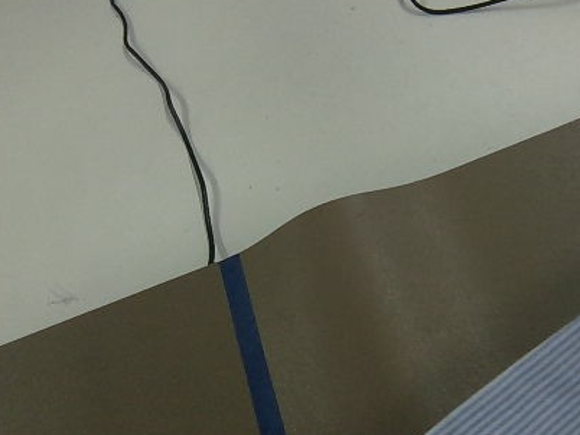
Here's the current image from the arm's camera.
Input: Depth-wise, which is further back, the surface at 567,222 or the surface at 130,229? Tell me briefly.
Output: That would be the surface at 130,229.
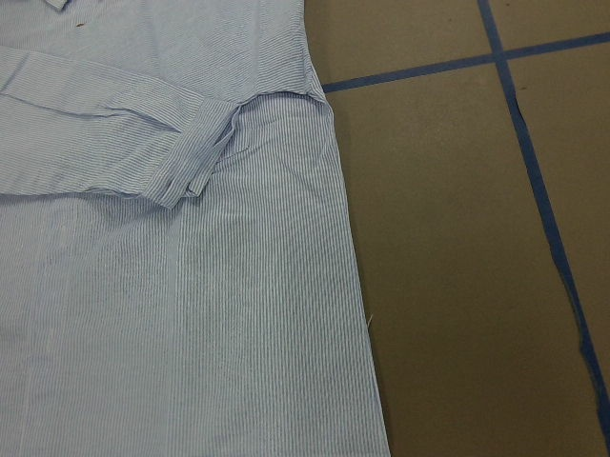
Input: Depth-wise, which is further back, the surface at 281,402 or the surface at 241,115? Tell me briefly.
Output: That would be the surface at 241,115.
